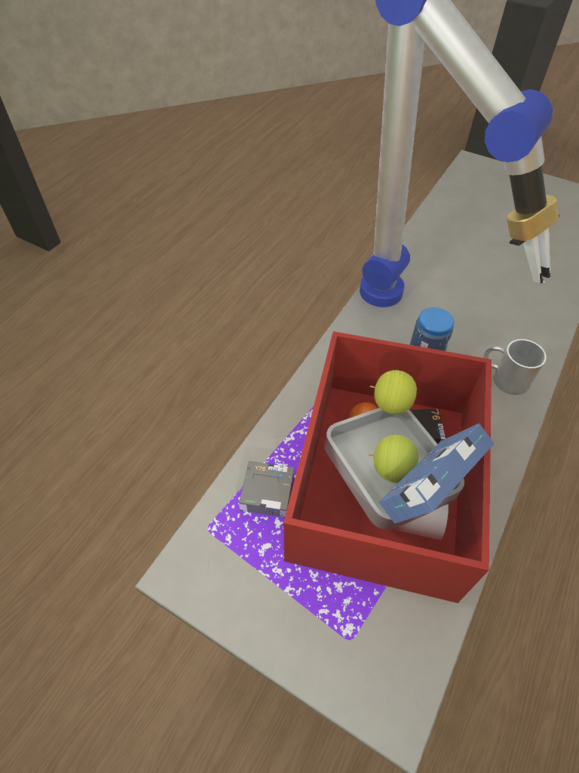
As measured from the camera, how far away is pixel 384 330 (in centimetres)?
126.0

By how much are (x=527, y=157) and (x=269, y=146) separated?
90.08 inches

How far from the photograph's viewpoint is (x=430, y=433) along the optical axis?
1.051m

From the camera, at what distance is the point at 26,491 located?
1675 mm

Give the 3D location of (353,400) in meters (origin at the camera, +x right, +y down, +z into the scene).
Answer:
(0.138, 0.030, 1.133)

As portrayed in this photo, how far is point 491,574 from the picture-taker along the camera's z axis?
1525 millimetres

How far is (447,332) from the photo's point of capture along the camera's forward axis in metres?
1.097

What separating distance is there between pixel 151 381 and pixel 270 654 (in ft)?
4.183

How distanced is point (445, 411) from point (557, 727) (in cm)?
87.2

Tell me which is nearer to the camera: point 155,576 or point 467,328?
point 155,576

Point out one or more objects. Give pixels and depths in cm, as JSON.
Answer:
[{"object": "box", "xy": [436, 475], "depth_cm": 76.9}, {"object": "mug", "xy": [513, 372], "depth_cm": 110.0}]

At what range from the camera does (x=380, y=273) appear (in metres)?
1.233

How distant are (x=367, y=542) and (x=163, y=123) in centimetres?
299.7

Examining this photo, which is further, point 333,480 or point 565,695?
point 565,695

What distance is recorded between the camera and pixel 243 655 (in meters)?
0.839

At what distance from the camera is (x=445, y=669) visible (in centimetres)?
82.8

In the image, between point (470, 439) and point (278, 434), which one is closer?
point (470, 439)

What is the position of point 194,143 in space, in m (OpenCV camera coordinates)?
(-0.523, -1.340, 2.930)
